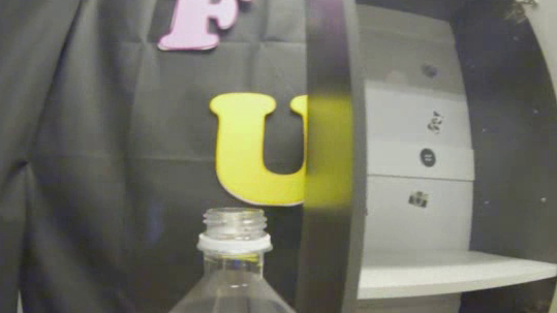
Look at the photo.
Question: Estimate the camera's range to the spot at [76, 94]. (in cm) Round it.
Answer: 77 centimeters

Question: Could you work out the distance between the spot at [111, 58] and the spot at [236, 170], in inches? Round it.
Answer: 21 inches

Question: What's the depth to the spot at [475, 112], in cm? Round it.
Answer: 65 centimeters

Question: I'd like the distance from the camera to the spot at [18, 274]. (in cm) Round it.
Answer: 60 centimeters

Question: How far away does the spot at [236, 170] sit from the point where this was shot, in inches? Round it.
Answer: 31 inches

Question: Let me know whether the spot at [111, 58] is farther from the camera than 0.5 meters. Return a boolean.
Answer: true

